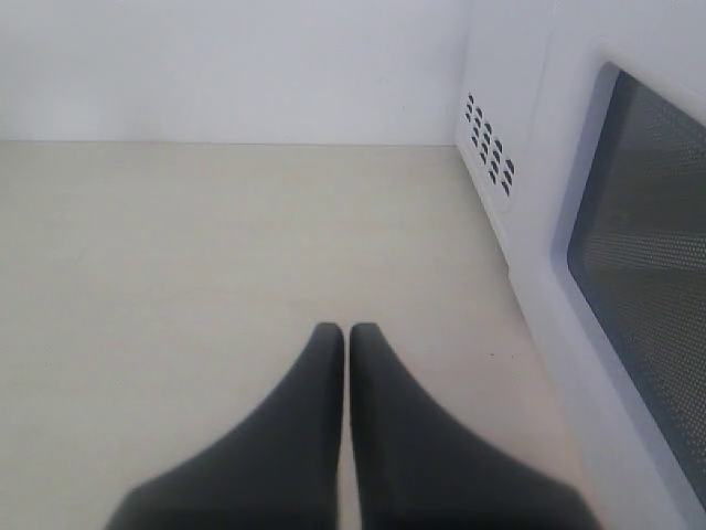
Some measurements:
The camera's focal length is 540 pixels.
**Question:** Please report the distance between the lens and pixel column 463, row 69.
**Answer:** 24.7 inches

**Question:** How far into the scene is pixel column 667, row 453, counting from the camera?
**Answer:** 9.6 inches

**Question:** How far away does the bare table located at column 166, row 275 sit from the point where this was shot?
**Answer:** 18.1 inches

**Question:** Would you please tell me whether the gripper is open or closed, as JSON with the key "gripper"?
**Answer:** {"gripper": "closed"}

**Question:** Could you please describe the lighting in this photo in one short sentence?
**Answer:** The lighting is soft and even, with no harsh shadows.

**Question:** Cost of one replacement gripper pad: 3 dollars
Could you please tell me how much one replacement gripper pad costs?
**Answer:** 3 dollars

**Question:** Can you measure pixel column 574, row 440 to the bare table located at column 166, row 275?
**Answer:** 13.0 inches

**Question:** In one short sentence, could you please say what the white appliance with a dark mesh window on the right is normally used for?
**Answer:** It looks like a microwave, which is normally used for heating food.

